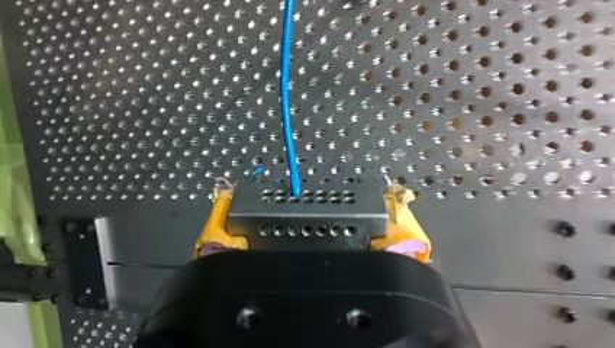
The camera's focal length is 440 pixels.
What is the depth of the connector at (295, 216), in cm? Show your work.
Real span ≈ 4.2 cm
Opposite edges: (229, 219), (386, 212)
Span in the image = √((386 − 229)² + (219 − 212)²) = 157 px
Depth = focal length × real span / span in the image = 440 × 4.2 / 157 = 11.8 cm
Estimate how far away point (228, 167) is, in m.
0.407
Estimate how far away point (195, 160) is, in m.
0.420
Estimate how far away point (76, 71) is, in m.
0.442
